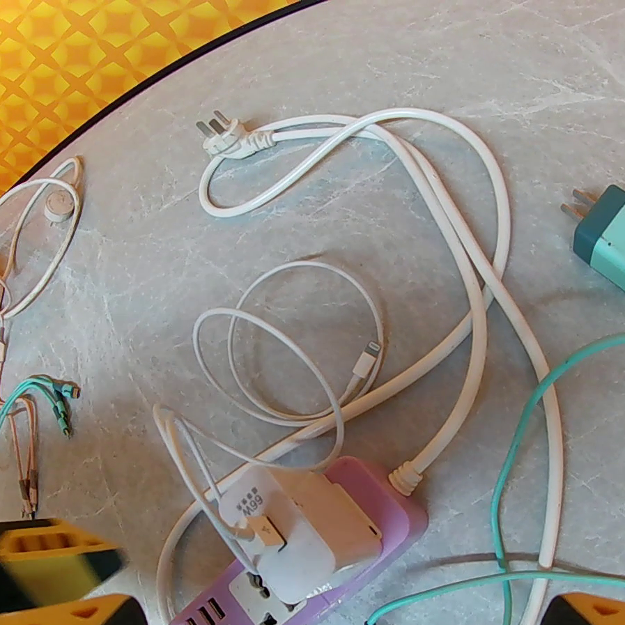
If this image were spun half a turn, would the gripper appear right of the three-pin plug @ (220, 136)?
no
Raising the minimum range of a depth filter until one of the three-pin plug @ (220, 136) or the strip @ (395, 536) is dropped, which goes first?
the strip
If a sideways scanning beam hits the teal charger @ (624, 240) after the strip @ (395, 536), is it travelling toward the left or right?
right
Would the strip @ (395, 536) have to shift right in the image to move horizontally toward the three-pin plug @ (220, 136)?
no
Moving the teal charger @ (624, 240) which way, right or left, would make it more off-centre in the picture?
right
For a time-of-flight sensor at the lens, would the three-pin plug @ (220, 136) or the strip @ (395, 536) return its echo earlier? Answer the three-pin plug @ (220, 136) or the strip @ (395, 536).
the strip
